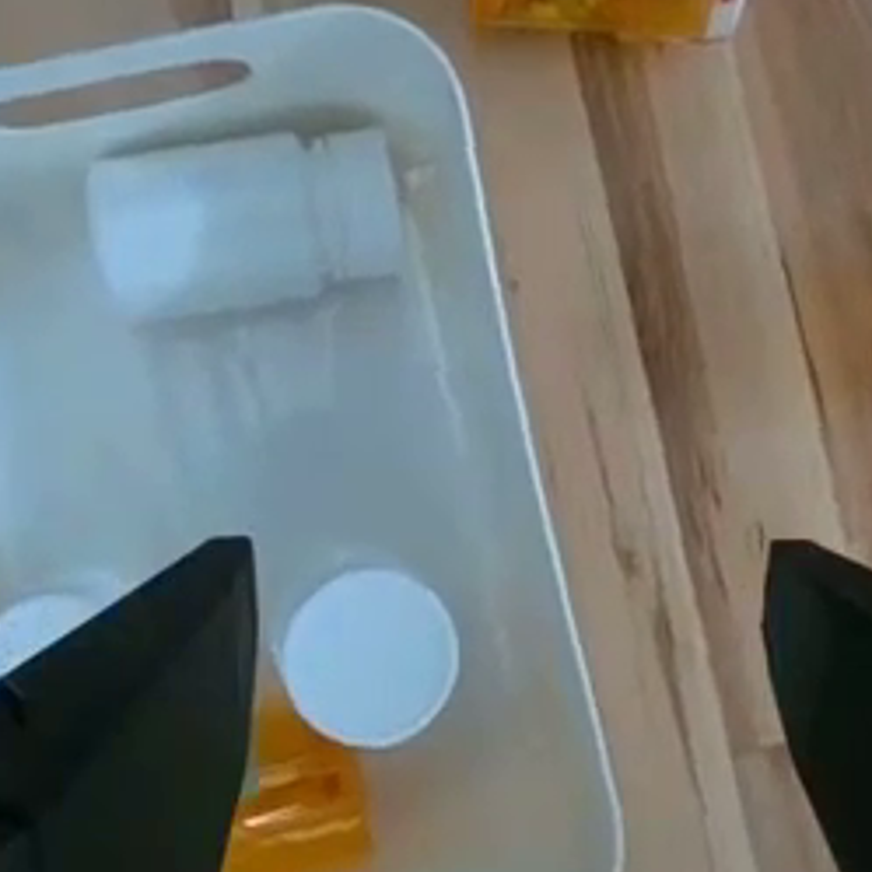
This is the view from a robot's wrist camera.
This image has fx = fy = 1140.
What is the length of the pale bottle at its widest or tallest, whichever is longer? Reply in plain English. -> The maximum extent of the pale bottle is roughly 7.3 cm.
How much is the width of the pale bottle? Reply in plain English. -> For the pale bottle, the width is 4.2 cm.
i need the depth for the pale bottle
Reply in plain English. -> Seen from the camera, the pale bottle lies at a depth of 27.1 cm.
